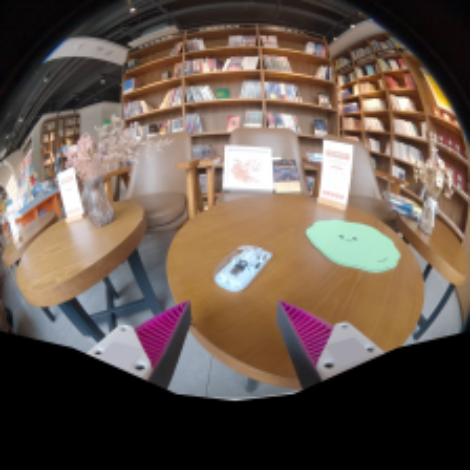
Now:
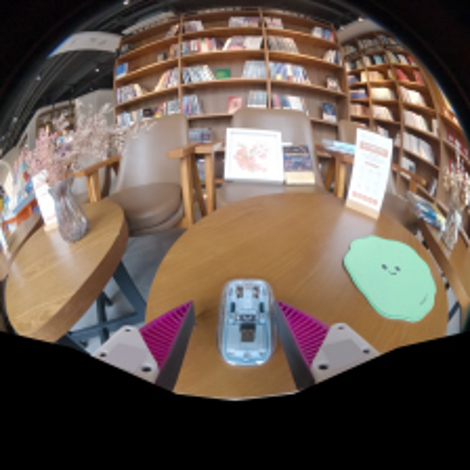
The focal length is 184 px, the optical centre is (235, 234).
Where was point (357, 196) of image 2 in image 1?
[327, 193]
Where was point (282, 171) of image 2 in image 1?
[272, 181]
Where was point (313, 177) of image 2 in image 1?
[299, 186]
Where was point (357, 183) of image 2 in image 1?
[326, 183]
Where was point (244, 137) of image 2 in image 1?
[240, 153]
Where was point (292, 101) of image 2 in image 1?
[286, 119]
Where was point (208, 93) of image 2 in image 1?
[209, 112]
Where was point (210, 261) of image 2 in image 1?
[211, 231]
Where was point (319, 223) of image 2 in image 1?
[292, 212]
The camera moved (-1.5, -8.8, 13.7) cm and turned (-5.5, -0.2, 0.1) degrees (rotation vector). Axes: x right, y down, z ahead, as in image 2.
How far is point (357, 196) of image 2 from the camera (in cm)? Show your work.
Match in image 1: (327, 193)
Lens distortion: too large to triangulate
Depth by eye ~ 40.8 cm
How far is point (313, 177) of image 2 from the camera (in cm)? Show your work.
Match in image 1: (299, 186)
Lens distortion: too large to triangulate
Depth by eye ~ 84.4 cm
